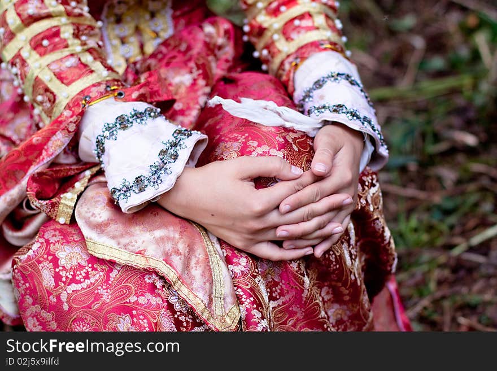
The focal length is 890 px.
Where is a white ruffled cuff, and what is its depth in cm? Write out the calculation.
Location: (136, 150)
Edges: (81, 123), (182, 171)
Span in pixels = √((182 - 81)² + (171 - 123)²) = 112 px
Actual span ≈ 12.5 cm
Depth = focal length · actual span / span in pixels = 890 · 12.5 / 112 = 99.3 cm
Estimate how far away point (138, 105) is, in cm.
103.5
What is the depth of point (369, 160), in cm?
110.7
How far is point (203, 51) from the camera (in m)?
1.14
